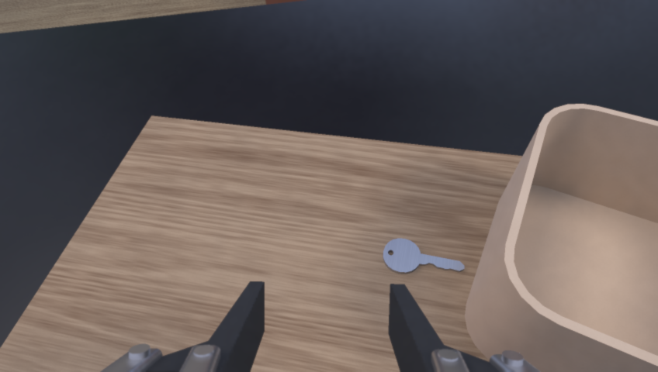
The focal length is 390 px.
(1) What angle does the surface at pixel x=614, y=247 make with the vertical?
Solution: 90°
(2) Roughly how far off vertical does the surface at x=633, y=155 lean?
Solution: 0°
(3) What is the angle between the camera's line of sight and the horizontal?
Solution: 54°
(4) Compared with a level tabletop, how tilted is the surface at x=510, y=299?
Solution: 90°
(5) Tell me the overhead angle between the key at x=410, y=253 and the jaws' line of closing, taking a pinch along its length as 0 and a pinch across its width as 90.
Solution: 4°
